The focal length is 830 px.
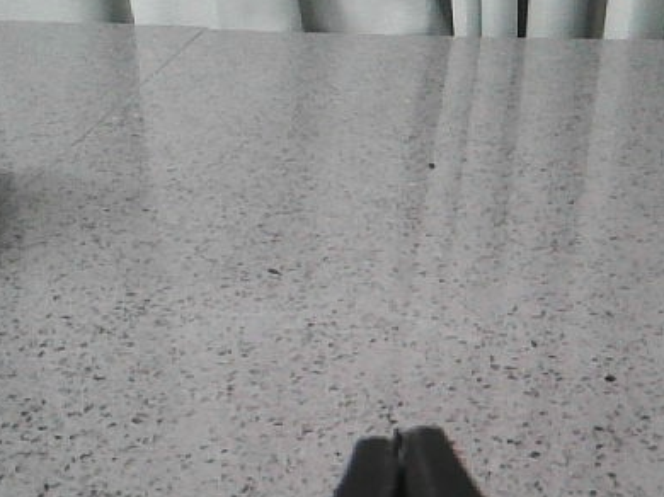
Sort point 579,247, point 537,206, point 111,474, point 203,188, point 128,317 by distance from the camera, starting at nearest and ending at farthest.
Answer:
point 111,474, point 128,317, point 579,247, point 537,206, point 203,188

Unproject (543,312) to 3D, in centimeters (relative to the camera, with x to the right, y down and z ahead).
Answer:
(7.2, 2.2, 27.9)

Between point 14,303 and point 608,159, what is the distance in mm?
270

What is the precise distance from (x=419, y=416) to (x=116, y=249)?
15.1 cm

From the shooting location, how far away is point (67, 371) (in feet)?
0.85

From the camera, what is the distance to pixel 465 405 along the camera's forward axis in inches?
9.32

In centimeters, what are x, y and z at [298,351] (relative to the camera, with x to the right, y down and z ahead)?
(-1.0, 3.3, 26.4)

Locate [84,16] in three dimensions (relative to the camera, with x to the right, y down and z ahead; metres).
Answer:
(-0.191, -0.180, 0.677)

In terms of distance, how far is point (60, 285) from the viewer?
1.005 ft

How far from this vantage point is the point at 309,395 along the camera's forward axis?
24.4 centimetres

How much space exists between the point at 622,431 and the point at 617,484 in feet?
0.07

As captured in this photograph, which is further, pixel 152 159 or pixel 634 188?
pixel 152 159

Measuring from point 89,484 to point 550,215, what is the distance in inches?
8.42

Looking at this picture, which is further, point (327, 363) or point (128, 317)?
point (128, 317)

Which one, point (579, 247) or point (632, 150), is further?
point (632, 150)

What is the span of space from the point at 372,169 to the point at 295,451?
0.20m

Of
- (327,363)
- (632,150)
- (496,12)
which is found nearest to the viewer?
(327,363)

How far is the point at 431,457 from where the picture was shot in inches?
4.01

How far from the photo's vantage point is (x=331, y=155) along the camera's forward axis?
411mm

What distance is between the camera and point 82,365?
0.26 meters

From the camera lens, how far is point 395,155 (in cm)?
40.9

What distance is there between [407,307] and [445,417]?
5.9 centimetres

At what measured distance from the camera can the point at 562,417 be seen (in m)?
0.23
